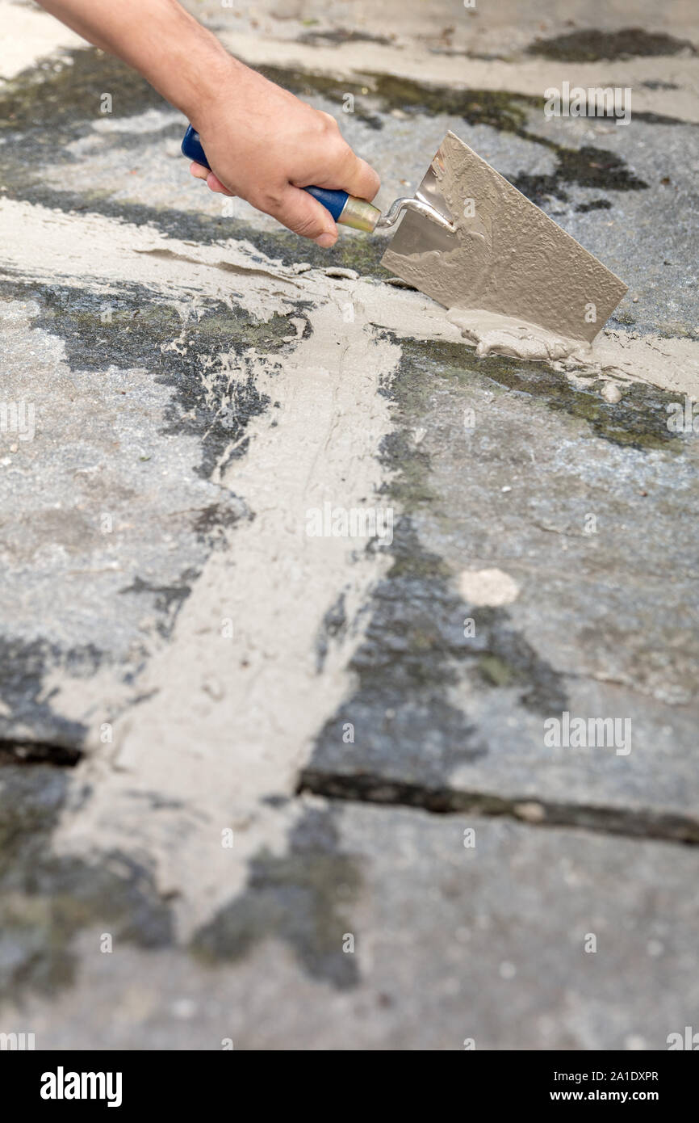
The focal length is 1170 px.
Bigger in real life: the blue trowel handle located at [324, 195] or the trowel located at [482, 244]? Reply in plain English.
I'd go with the trowel.
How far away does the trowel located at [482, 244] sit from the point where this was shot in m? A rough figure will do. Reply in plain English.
Estimated at 0.67 m.
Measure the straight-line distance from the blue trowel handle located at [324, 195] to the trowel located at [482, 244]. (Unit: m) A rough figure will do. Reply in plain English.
Around 0.10 m.
